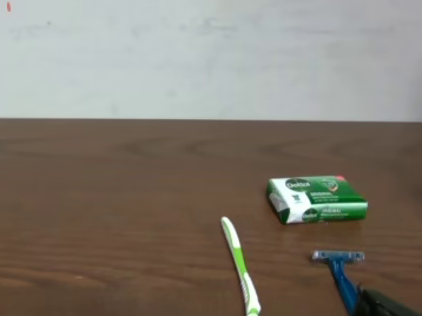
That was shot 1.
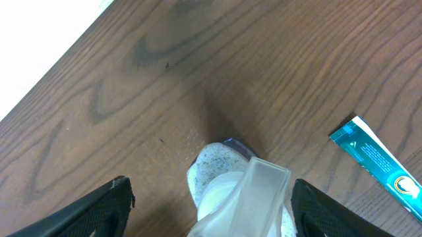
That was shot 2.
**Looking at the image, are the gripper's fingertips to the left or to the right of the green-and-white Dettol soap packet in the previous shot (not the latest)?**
left

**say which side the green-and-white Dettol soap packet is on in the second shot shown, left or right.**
right

